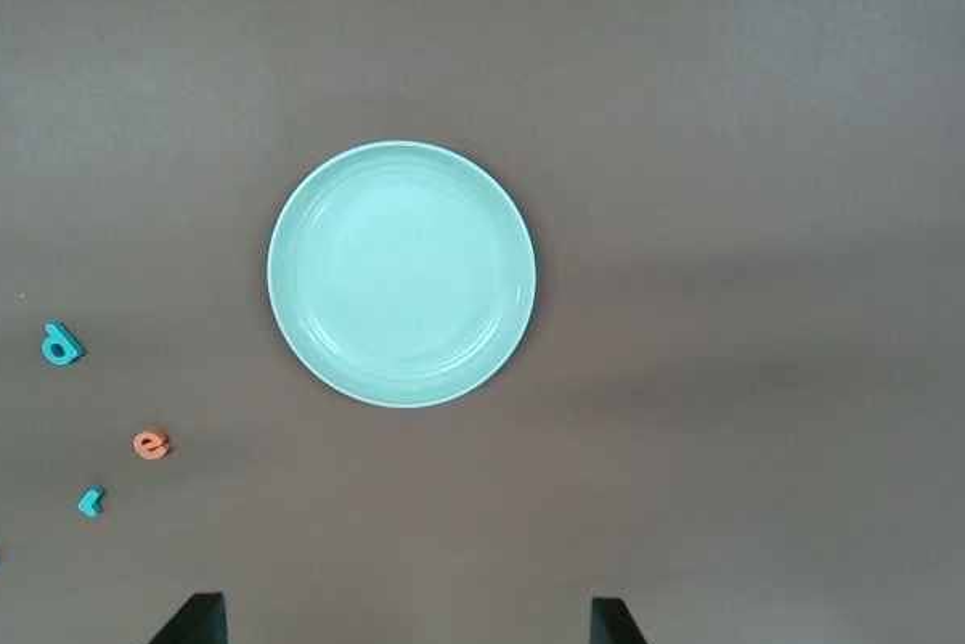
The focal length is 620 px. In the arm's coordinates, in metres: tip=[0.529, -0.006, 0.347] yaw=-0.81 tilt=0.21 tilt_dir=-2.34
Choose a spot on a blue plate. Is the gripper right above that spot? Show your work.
Blue plate: at (403, 273)
Spot straight below the gripper: (432, 321)
Gap right in the picture ~ -0.021 m
Gap up in the picture ~ 0.038 m
Picture right, in the arm's axes = (cos(yaw), sin(yaw)) = (cos(-0.81), sin(-0.81)) = (0.689, -0.724)
Picture up, in the arm's axes = (-sin(yaw), cos(yaw)) = (0.724, 0.689)
Move = gap right * picture right + gap up * picture up = -0.021 * (0.689, -0.724) + 0.038 * (0.724, 0.689) = (0.013, 0.041) m
New position = tip + move = (0.529, -0.006) + (0.013, 0.041) = (0.542, 0.035) m
Distance to move = sqrt(0.013**2 + 0.041**2) = 0.043 m
Lined up (within 0.02 m)? 0.043 >= 0.02, so no
